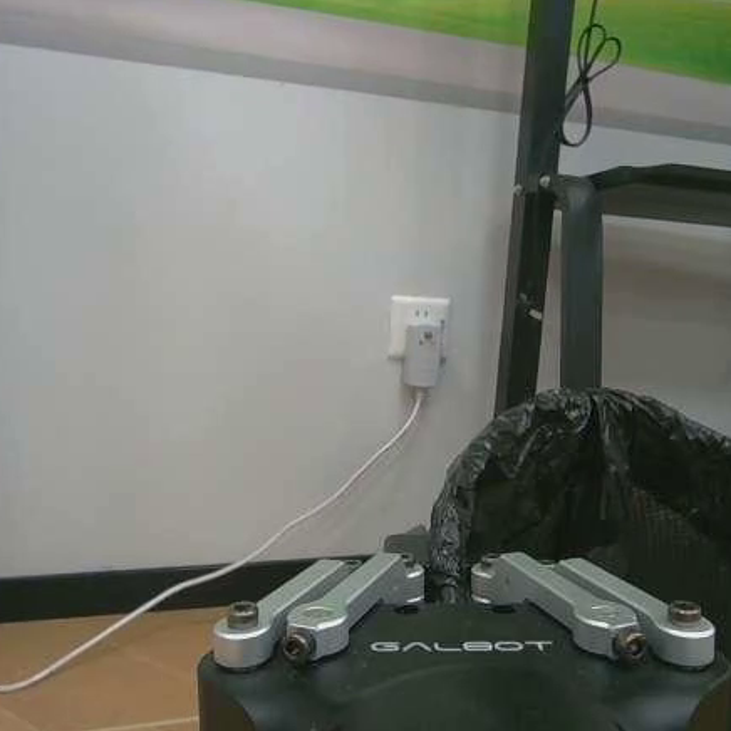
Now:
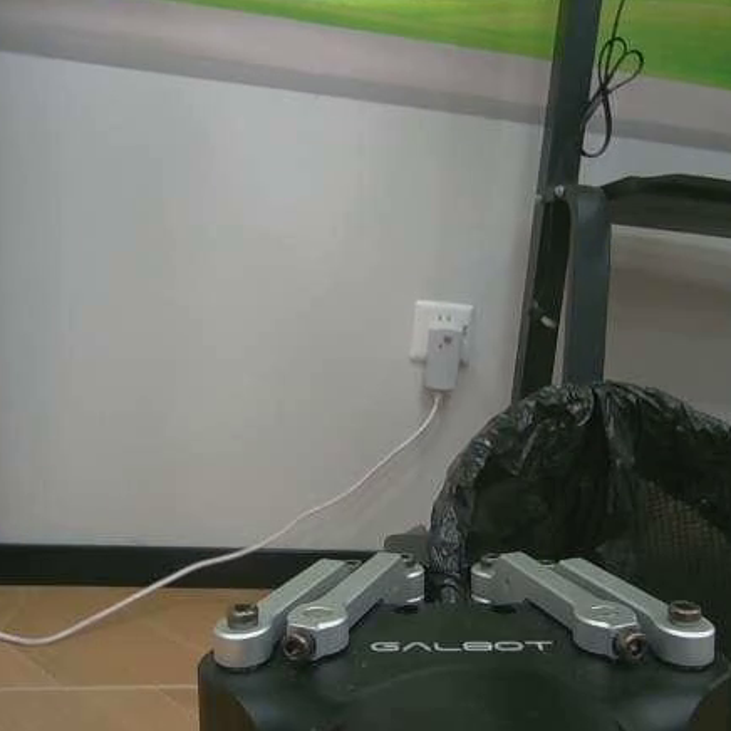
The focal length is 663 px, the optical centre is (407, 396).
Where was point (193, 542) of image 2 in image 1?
[172, 562]
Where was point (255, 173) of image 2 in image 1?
[220, 167]
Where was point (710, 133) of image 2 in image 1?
[672, 120]
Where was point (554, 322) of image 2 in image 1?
[540, 316]
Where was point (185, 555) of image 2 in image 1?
[166, 576]
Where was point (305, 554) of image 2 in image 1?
[297, 561]
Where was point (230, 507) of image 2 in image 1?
[208, 522]
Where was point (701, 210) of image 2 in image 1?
[685, 199]
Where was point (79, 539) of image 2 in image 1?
[44, 569]
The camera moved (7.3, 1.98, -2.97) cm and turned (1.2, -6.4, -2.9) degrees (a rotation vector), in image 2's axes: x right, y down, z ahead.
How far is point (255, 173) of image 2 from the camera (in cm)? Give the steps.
Match in image 1: (220, 167)
Lens distortion: small
Corrected for the turn = (220, 167) rotated by (-1.2, 6.4, 2.9) degrees = (310, 181)
Disparity in x = 310 - 255 = 55 px
Pixels from centre = 310 - 407 = -97 px
Depth = (focal length × move right - pixels from centre × move ahead) / disparity = (663 × 7.3 - (-97) × (-2.97)) / 55 = (4839.9 - 288.09) / 55 = 4551.81 / 55 = 82.8 cm
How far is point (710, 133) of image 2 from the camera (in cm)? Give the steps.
Match in image 1: (672, 120)
Lens distortion: small
Corrected for the turn = (672, 120) rotated by (-1.2, 6.4, 2.9) degrees = (774, 138)
Disparity in x = 774 - 710 = 64 px
Pixels from centre = 774 - 407 = 367 px
Depth = (focal length × move right - pixels from centre × move ahead) / disparity = (663 × 7.3 - 367 × (-2.97)) / 64 = (4839.9 - (-1089.99)) / 64 = 5929.89 / 64 = 92.7 cm
